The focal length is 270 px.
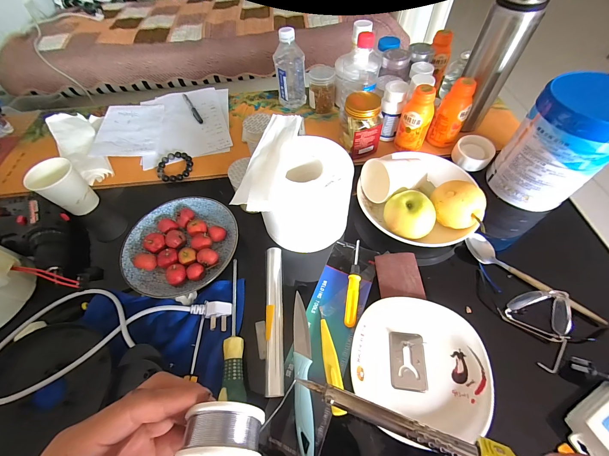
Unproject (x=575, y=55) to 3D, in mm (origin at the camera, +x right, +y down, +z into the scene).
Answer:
(1306, -832, 1303)

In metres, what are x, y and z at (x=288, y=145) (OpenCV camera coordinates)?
(-0.023, -0.118, 0.388)

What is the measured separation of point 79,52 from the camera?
40.45 inches

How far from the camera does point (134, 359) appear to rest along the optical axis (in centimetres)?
33.1

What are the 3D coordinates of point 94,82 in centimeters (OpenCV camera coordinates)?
(-81.6, -56.5, 105.2)

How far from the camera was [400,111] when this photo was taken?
0.508 meters

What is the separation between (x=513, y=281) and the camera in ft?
1.319

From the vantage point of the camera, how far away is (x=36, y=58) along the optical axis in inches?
39.55

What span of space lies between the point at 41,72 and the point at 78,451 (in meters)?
1.414

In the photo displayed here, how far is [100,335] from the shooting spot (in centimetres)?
35.9

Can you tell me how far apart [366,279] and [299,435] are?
0.214 metres

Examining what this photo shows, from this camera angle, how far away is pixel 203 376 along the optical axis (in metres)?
0.338

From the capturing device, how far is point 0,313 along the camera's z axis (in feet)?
1.243

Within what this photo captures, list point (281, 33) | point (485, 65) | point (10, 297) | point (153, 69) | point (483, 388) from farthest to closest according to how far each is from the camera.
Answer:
point (153, 69) > point (281, 33) > point (485, 65) > point (10, 297) > point (483, 388)

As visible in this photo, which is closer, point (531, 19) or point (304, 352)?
point (304, 352)

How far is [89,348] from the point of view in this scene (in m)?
0.349

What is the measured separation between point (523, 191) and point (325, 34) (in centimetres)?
98.8

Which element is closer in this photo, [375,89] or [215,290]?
[215,290]

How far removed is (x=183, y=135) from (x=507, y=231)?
70.2 centimetres

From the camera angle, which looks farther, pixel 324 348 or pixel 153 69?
pixel 153 69

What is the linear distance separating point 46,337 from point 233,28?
1.136 metres

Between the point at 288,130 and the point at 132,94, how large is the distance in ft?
3.564

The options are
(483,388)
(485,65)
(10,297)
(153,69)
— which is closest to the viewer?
(483,388)
